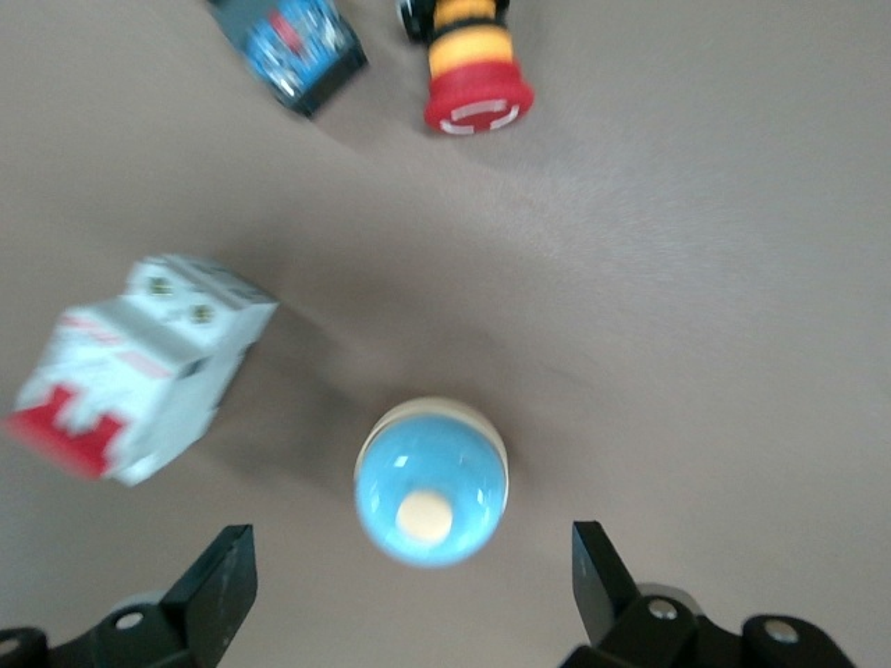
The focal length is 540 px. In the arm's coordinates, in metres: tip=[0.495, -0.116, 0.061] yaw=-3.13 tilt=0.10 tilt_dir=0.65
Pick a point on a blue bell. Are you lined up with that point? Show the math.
Blue bell: at (429, 482)
Going straight down, the gripper lands at: (423, 489)
Gap right in the picture ≈ 0.002 m
Gap up in the picture ≈ 0.002 m
Picture right, in the arm's axes = (cos(yaw), sin(yaw)) = (cos(-3.13), sin(-3.13)) = (-1.000, -0.012)
Picture up, in the arm's axes = (-sin(yaw), cos(yaw)) = (0.012, -1.000)
Move = gap right · picture right + gap up · picture up = 0.002 · (-1.000, -0.012) + 0.002 · (0.012, -1.000) = (-0.002, -0.002) m
New position = tip + move = (0.495, -0.116) + (-0.002, -0.002) = (0.493, -0.118) m
Length of the move = √((-0.002)² + (-0.002)²) = 0.003 m
Lined up (within 0.02 m)? 0.003 < 0.02, so yes
